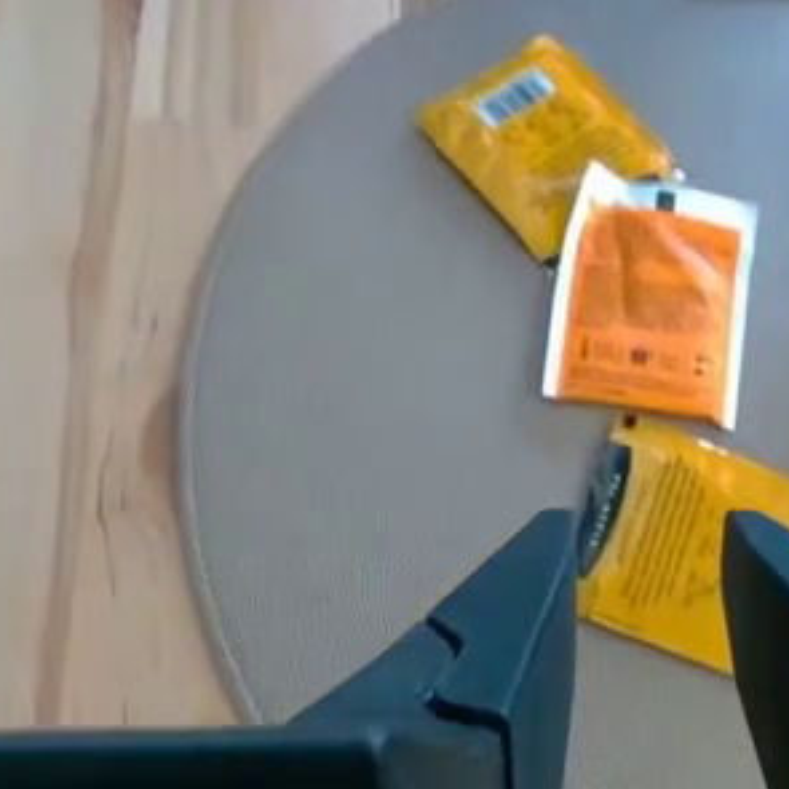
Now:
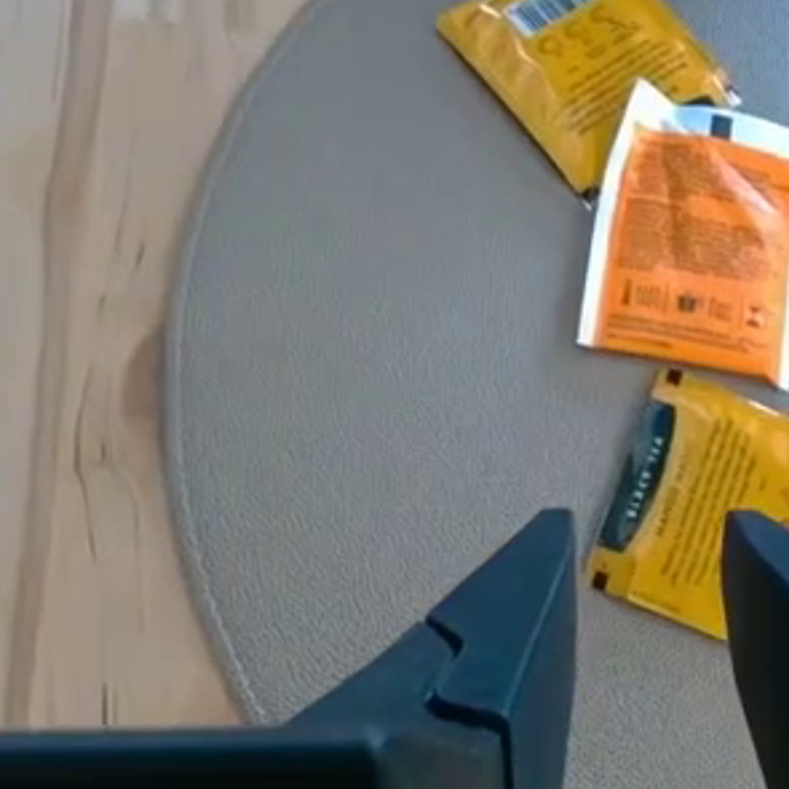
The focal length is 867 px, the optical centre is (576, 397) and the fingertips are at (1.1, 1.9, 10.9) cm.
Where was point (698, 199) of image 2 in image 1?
[647, 264]
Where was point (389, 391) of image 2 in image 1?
[377, 441]
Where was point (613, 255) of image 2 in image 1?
[572, 315]
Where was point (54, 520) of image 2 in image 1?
[79, 562]
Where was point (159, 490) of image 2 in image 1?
[172, 533]
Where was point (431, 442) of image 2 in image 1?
[416, 485]
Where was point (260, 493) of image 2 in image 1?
[263, 533]
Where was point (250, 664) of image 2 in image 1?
[255, 687]
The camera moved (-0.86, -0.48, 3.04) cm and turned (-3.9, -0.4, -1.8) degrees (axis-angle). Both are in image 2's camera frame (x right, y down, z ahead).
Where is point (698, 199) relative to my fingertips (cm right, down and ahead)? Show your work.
Match in image 1: (647, 264)
Lens distortion: small
With the camera's turn undone = (647, 264) rotated by (3.9, 0.4, 1.8) degrees = (659, 205)
Parallax in x = 659 - 698 = -39 px
Pixels from centre = 659 - 576 = 83 px
Depth = (focal length * move right - pixels from centre * move ahead) / parallax = (867 * (-0.86) - 83 * 3.04) / (-39) = (-745.62 - 252.32) / (-39) = -997.94 / (-39) = 25.6 cm
Right of the camera = (x - centre x) * depth / focal length = (698 - 576) * 25.6 / 867 = 3.6 cm
Down from the camera = (y - centre y) * depth / focal length = (199 - 397) * 25.6 / 867 = -5.8 cm
From the fingertips = (right, down, depth) - fingertips = (3.6, -5.8, 25.6) - (1.1, 1.9, 10.9) = (2.5, -7.7, 14.7) cm
Between the fingers? no
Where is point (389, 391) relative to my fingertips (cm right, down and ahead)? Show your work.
Match in image 1: (377, 441)
Lens distortion: small
With the camera's turn undone = (377, 441) rotated by (3.9, 0.4, 1.8) degrees = (383, 376)
Parallax in y = 376 - 391 = -15 px
Pixels from centre = 376 - 397 = -21 px
Depth = (focal length * move down - pixels from centre * move ahead) / parallax = (867 * (-0.48) - (-21) * 3.04) / (-15) = (-416.16 - (-63.84)) / (-15) = -352.32 / (-15) = 23.5 cm
Right of the camera = (x - centre x) * depth / focal length = (389 - 576) * 23.5 / 867 = -5.1 cm
Down from the camera = (y - centre y) * depth / focal length = (391 - 397) * 23.5 / 867 = -0.2 cm
From the fingertips = (right, down, depth) - fingertips = (-5.1, -0.2, 23.5) - (1.1, 1.9, 10.9) = (-6.2, -2.1, 12.6) cm
Between the fingers? no
